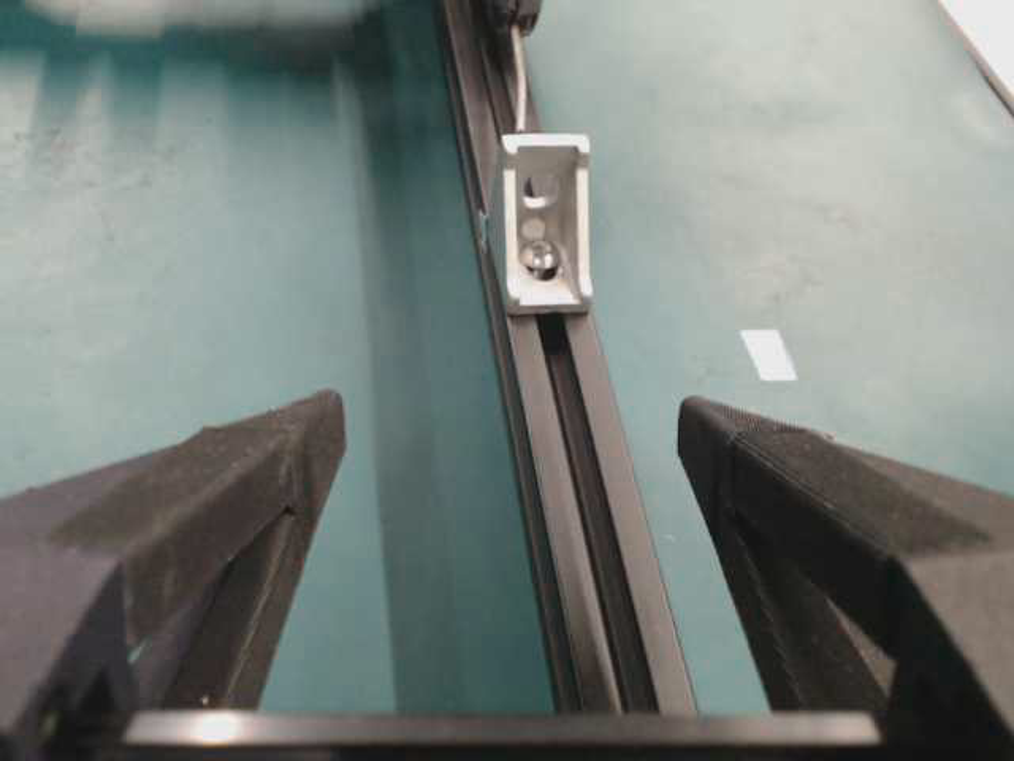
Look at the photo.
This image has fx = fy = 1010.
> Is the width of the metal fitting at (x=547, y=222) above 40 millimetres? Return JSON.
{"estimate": false}
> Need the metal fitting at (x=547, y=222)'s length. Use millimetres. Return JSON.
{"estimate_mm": 37}
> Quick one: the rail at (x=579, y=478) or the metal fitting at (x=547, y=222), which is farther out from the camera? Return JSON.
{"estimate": "metal fitting"}
